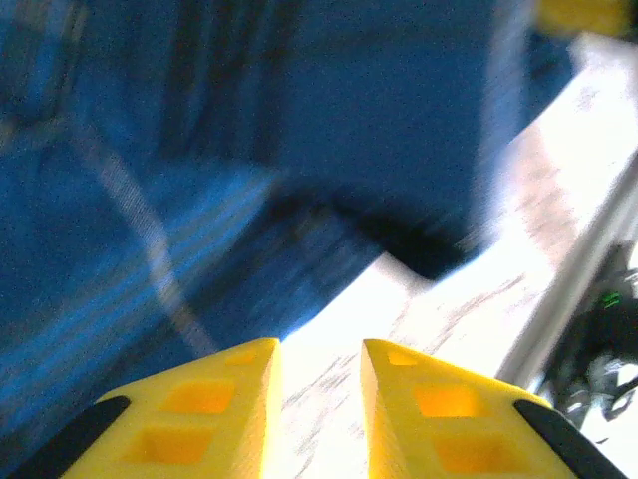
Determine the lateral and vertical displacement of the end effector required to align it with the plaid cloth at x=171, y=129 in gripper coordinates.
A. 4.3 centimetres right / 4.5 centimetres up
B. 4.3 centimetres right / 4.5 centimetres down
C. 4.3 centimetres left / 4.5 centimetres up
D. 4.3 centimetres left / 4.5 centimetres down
C
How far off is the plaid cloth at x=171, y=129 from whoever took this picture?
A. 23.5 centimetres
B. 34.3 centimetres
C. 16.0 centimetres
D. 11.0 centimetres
D
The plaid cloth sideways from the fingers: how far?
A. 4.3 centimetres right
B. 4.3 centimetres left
B
